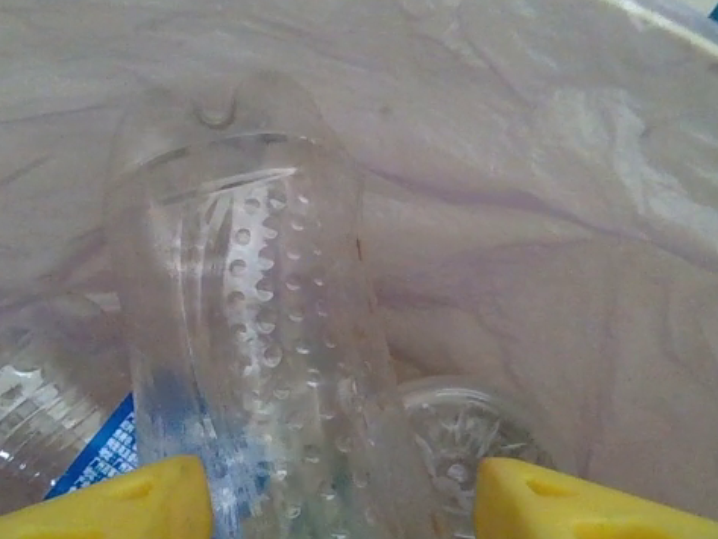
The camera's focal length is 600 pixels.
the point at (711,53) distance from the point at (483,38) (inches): 1.6
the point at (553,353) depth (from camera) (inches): 6.9
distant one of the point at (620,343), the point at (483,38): point at (620,343)
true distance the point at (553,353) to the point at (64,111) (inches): 5.7
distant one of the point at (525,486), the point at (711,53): point at (711,53)
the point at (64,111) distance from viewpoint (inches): 5.2
